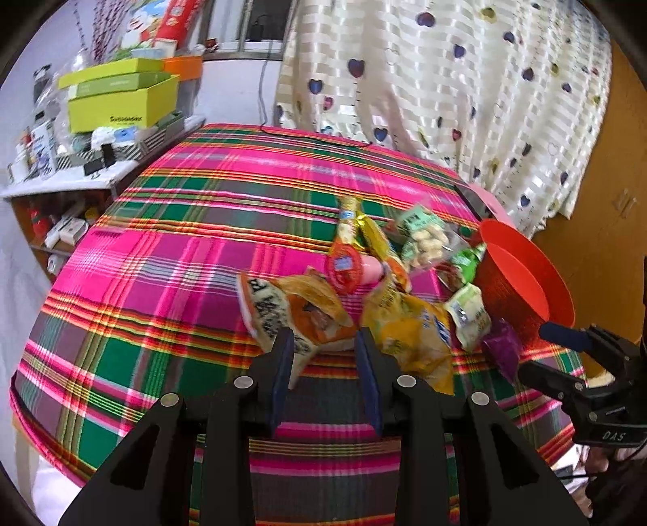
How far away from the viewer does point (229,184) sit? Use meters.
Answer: 0.333 m
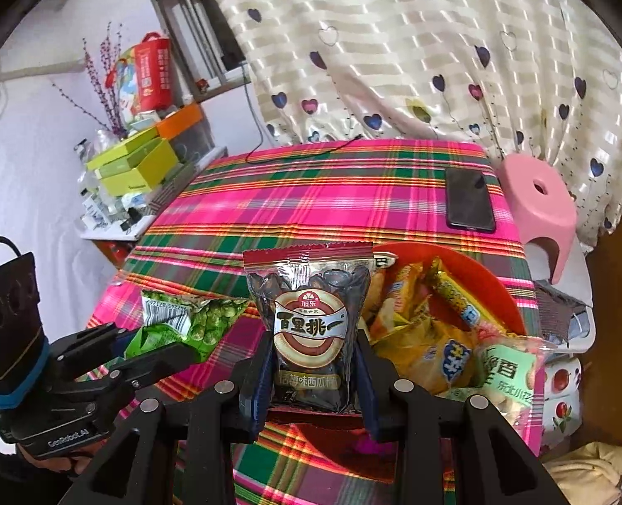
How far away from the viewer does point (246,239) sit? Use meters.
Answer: 0.410 m
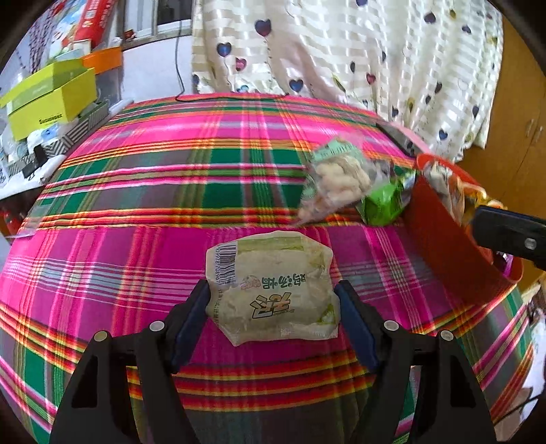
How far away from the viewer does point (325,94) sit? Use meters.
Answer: 0.543 m
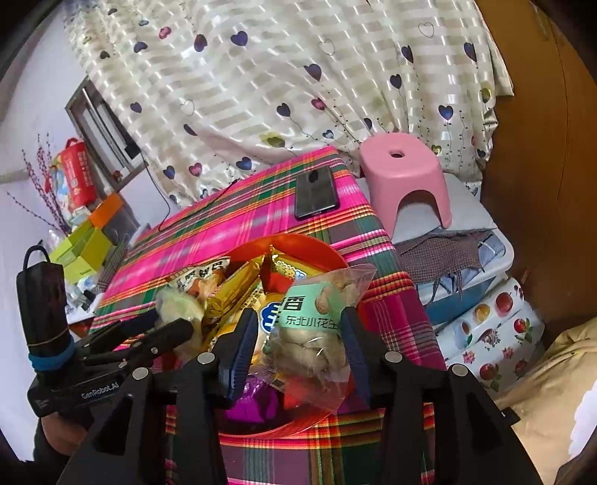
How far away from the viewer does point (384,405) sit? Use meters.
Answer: 0.063 m
